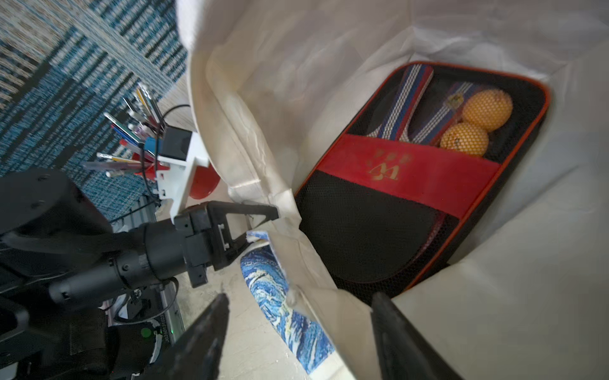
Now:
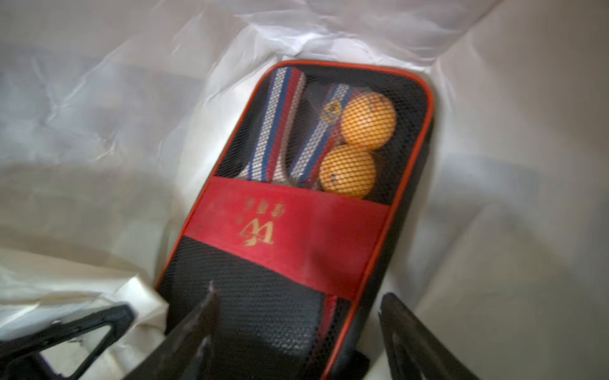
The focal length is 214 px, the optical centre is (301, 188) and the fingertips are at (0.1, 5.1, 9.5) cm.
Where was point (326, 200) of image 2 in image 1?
[447, 155]
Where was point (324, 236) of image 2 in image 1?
[443, 178]
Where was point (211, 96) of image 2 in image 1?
[357, 75]
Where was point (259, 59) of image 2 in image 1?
[401, 53]
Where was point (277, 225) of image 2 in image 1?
[403, 168]
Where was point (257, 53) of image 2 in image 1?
[402, 49]
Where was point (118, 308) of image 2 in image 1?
[272, 208]
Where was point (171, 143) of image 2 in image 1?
[320, 106]
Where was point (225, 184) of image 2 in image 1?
[357, 139]
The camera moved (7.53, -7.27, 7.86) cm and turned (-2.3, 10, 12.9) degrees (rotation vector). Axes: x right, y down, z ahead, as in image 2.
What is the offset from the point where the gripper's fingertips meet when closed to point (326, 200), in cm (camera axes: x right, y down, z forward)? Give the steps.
Match in image 1: (447, 155)
Lens distortion: small
Without the rotation = (447, 155) rotated by (2.3, -10, -12.9) degrees = (388, 124)
Parallax in y = 124 - 200 = -76 px
Pixels from centre = 124 - 188 = -64 px
Depth = (focal length * move down - pixels from centre * move ahead) / parallax = (214 * (-7.27) - (-64) * 7.86) / (-76) = (-1555.78 - (-503.04)) / (-76) = -1052.74 / (-76) = 13.9 cm
Right of the camera = (x - centre x) * depth / focal length = (326 - 301) * 13.9 / 214 = 1.6 cm
Down from the camera = (y - centre y) * depth / focal length = (200 - 188) * 13.9 / 214 = 0.8 cm
Offset = (right, down, depth) - fingertips = (1.6, 0.8, 13.9) - (0.1, 5.1, 9.5) = (1.5, -4.3, 4.4) cm
Would closing now pinch that exact spot? no
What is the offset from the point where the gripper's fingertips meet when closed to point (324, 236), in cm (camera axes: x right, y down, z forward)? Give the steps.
Match in image 1: (443, 178)
Lens distortion: small
Without the rotation = (443, 178) rotated by (2.3, -10, -12.9) degrees = (389, 146)
Parallax in y = 146 - 236 = -90 px
Pixels from centre = 146 - 188 = -42 px
Depth = (focal length * move down - pixels from centre * move ahead) / parallax = (214 * (-7.27) - (-42) * 7.86) / (-90) = (-1555.78 - (-330.12)) / (-90) = -1225.66 / (-90) = 13.6 cm
Right of the camera ≈ 1.5 cm
Down from the camera ≈ 2.9 cm
Offset = (right, down, depth) - fingertips = (1.5, 2.9, 13.6) - (0.1, 5.1, 9.5) = (1.4, -2.2, 4.1) cm
Would closing now pinch that exact spot? no
